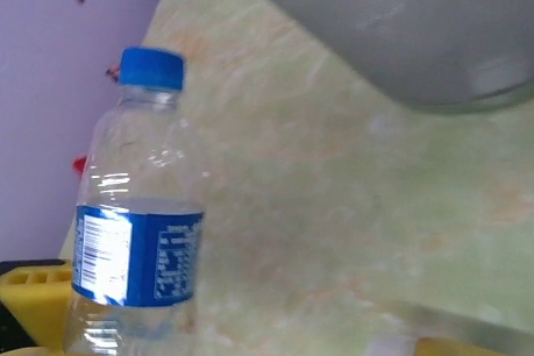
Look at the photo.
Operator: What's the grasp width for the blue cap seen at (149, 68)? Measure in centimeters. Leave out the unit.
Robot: 1.7
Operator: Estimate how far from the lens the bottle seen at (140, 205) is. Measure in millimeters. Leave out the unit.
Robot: 196
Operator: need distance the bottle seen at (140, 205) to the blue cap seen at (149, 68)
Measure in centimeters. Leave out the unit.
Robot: 6.1
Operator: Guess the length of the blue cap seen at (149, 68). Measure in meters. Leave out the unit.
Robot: 0.028
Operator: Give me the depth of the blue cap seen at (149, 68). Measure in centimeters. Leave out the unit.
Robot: 20.2
